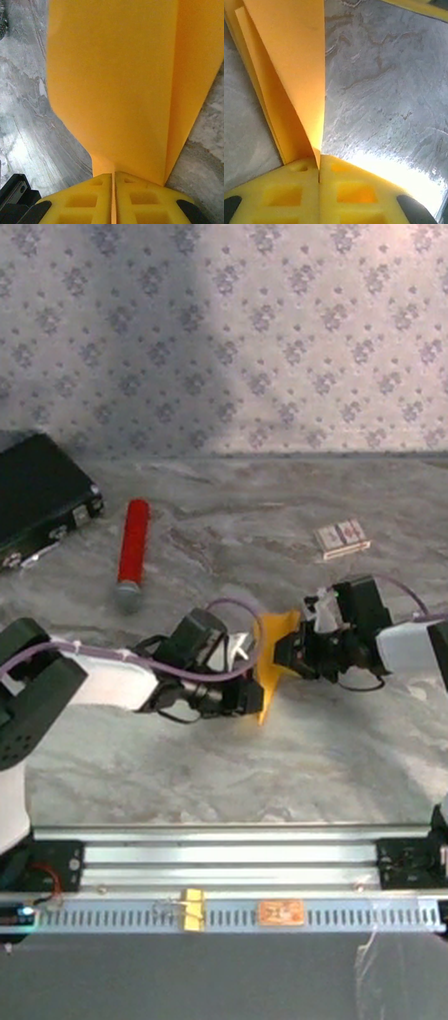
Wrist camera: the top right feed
**Estimate the left/right move needed to align the gripper with the folded paper at pixel (x=286, y=39). (Unit: cm) Number only. Positive means right.**
-0.9

**To aim straight at the folded paper at pixel (x=286, y=39), how far up or down in the gripper's own frame should the gripper travel, in cm? Number only. Use signs: + is up.**
5.1

